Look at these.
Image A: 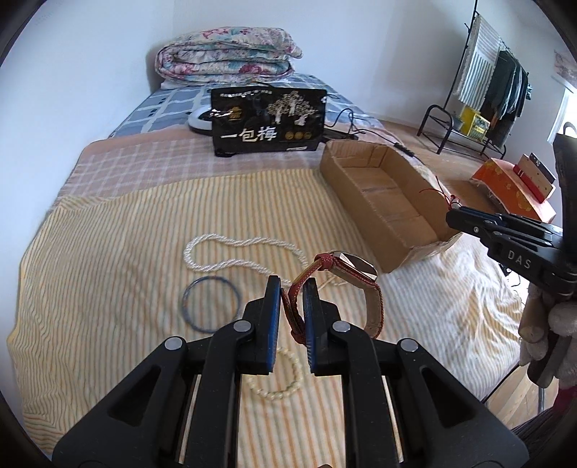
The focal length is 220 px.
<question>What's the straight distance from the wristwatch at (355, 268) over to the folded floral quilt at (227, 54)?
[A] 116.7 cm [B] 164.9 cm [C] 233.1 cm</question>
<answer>[A]</answer>
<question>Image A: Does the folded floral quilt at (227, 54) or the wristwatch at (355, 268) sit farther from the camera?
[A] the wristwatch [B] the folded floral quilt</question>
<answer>[B]</answer>
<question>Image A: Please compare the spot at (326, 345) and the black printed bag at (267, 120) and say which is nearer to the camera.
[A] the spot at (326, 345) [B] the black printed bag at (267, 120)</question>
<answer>[A]</answer>
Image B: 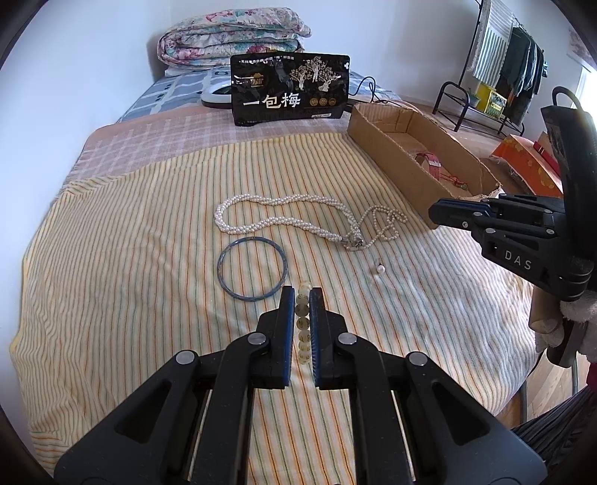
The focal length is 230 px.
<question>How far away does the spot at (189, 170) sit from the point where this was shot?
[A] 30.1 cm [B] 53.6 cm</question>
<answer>[A]</answer>
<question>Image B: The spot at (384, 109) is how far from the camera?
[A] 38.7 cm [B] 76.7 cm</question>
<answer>[A]</answer>
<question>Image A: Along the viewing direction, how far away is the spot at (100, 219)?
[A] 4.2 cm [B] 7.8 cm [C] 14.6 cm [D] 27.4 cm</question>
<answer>[D]</answer>
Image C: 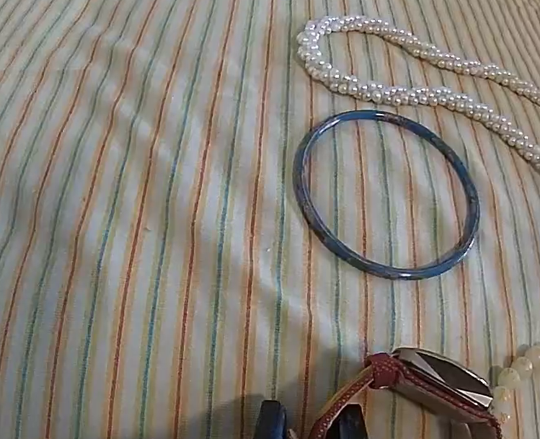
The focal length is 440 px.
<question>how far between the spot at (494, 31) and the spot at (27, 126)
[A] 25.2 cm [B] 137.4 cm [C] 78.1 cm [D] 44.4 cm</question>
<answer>[A]</answer>
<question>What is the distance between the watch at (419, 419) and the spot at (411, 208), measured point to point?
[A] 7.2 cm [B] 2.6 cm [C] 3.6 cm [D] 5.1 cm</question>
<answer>[A]</answer>
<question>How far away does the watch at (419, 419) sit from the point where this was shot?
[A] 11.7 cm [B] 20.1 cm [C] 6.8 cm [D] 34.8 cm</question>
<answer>[A]</answer>
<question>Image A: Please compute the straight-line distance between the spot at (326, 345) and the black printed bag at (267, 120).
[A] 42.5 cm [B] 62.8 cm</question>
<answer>[A]</answer>
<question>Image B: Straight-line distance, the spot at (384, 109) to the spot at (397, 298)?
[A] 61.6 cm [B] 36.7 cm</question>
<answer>[B]</answer>
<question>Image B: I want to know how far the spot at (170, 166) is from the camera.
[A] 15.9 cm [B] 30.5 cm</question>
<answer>[B]</answer>
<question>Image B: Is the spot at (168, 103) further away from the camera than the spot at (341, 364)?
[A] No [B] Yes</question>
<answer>[B]</answer>
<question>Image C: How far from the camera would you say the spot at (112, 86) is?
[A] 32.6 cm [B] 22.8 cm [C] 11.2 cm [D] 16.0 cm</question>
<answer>[D]</answer>
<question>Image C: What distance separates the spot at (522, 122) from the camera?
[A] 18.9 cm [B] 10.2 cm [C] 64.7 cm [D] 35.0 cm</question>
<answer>[A]</answer>
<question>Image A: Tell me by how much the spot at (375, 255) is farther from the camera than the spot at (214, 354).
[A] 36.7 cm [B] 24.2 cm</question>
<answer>[B]</answer>
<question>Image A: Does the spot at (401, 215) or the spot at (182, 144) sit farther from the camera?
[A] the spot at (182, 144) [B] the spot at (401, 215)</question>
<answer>[A]</answer>
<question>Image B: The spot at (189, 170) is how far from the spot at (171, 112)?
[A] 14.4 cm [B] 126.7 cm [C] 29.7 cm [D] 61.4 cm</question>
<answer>[C]</answer>
